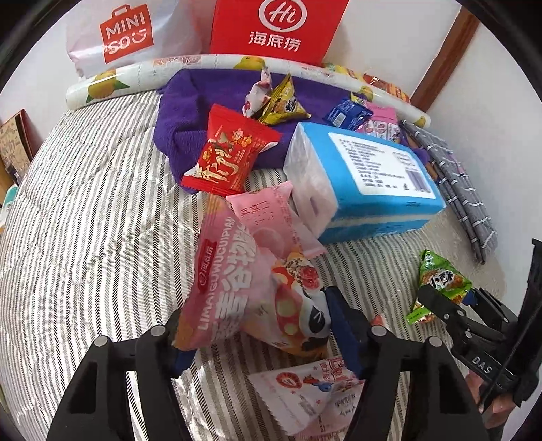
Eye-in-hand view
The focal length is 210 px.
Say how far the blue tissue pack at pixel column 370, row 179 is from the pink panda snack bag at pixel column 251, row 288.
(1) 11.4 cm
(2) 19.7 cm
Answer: 1
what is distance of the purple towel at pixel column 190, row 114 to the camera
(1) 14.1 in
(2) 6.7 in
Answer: 2
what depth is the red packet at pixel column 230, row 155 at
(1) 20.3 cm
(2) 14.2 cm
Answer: 2
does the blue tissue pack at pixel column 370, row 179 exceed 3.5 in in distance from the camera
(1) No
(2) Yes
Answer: 2
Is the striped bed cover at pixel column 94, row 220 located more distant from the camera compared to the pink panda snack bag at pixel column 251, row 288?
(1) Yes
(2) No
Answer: 1
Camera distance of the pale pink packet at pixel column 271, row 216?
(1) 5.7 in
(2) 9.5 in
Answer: 1
